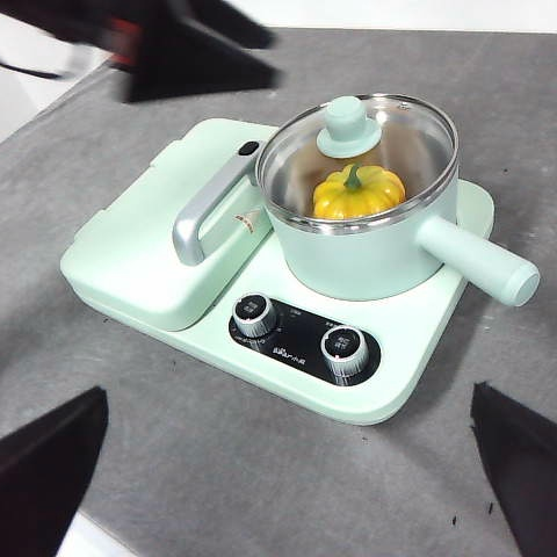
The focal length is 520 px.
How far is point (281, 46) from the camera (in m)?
0.876
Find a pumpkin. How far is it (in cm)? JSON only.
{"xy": [360, 190], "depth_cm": 43.8}
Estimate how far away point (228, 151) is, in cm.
54.8
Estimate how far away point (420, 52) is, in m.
0.755
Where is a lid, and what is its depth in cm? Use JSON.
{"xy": [400, 134], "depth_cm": 43.0}
